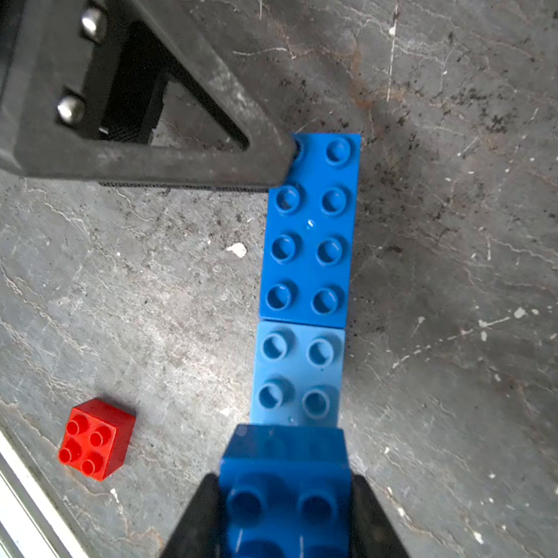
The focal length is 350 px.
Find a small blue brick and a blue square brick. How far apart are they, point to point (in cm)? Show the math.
Small blue brick: pixel (313, 204), depth ≈ 12.9 cm
Blue square brick: pixel (299, 353), depth ≈ 12.6 cm
Offset across the image ≈ 5.0 cm
Depth offset = 12.9 - 12.6 = 0.3 cm
Distance = sqrt(offset across the image^2 + depth offset^2) = sqrt(5.0^2 + 0.3^2) = 5.0 cm
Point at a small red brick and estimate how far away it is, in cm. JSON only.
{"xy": [100, 427], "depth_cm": 20.4}
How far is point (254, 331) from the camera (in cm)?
20.8
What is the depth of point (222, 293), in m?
0.211
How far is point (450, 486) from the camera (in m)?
0.190
